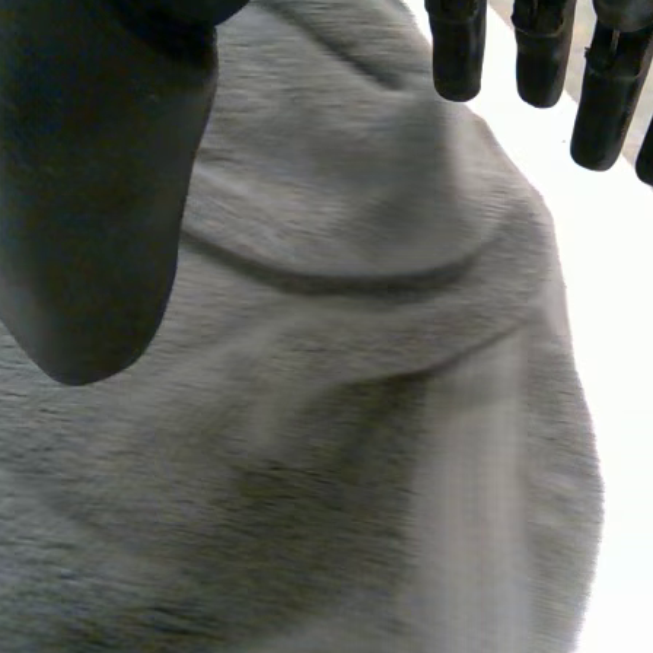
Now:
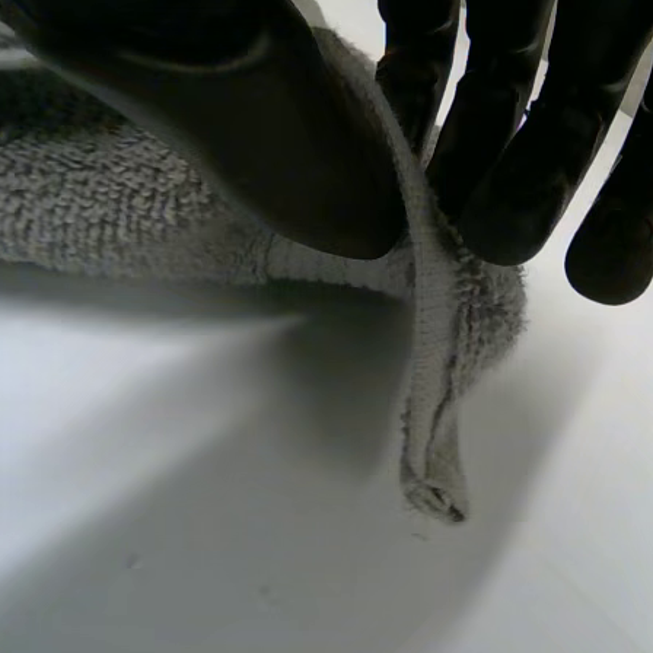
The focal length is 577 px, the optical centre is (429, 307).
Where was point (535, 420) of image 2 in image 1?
out of view
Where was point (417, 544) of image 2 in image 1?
out of view
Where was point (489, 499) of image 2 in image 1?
out of view
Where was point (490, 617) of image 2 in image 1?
out of view
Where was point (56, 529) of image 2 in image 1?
out of view
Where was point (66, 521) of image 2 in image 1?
out of view
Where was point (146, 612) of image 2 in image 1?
out of view
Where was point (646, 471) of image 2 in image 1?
out of view
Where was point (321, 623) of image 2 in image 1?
out of view
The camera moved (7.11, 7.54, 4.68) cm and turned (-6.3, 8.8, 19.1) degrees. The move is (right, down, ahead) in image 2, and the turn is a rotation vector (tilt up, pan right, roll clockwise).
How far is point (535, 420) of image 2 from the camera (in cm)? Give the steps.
Match in image 1: out of view, so can't triangulate
Depth ≈ 18.2 cm
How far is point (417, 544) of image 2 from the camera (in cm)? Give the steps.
Match in image 1: out of view, so can't triangulate
Depth ≈ 13.3 cm
